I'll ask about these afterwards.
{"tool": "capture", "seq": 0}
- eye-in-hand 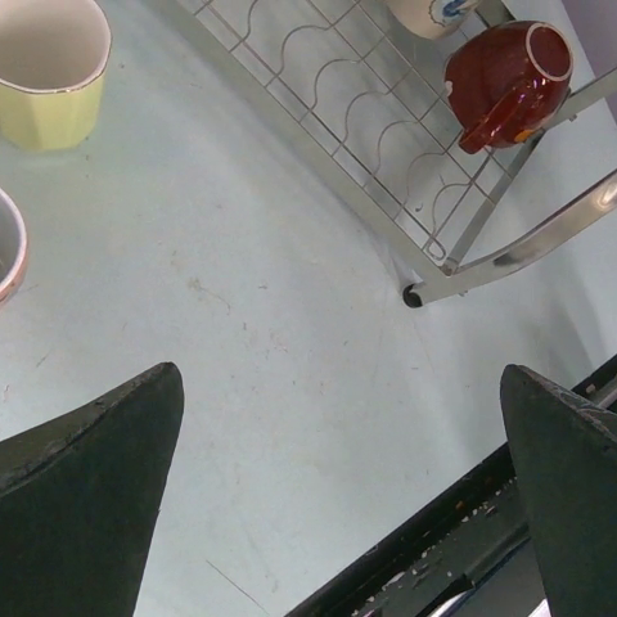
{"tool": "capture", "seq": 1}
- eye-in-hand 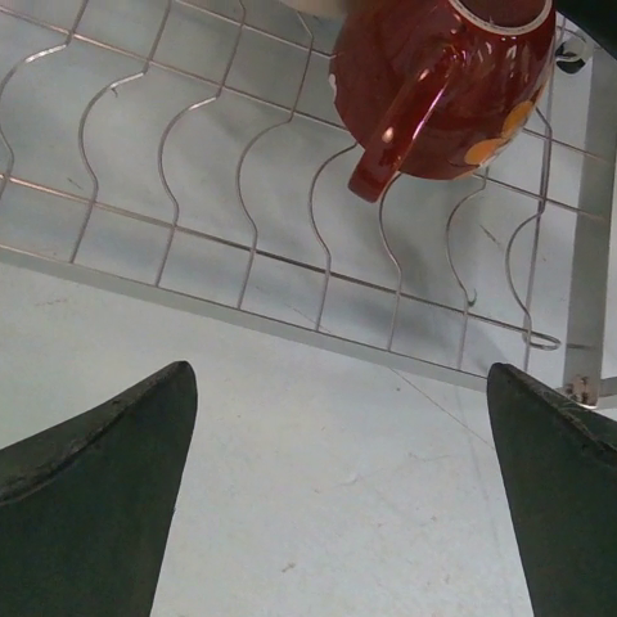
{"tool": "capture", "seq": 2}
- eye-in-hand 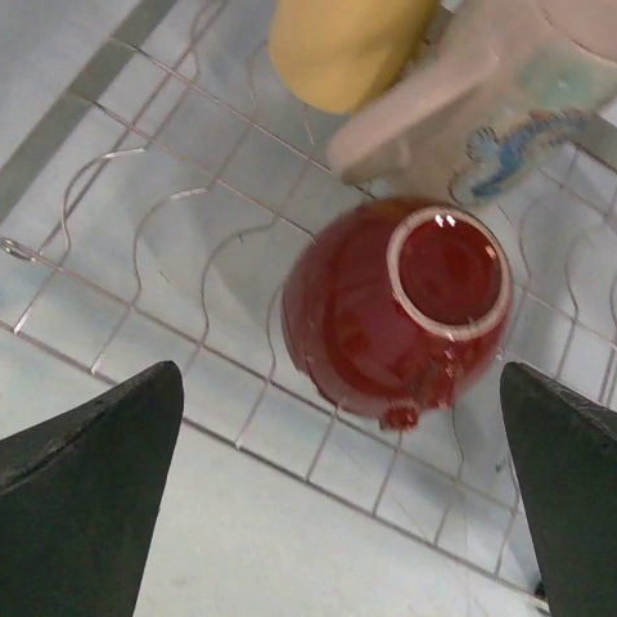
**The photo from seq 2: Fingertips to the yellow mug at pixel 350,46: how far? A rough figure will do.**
8 in

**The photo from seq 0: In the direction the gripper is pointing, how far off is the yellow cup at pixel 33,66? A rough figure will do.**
11 in

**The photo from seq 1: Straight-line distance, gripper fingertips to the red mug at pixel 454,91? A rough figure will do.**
6 in

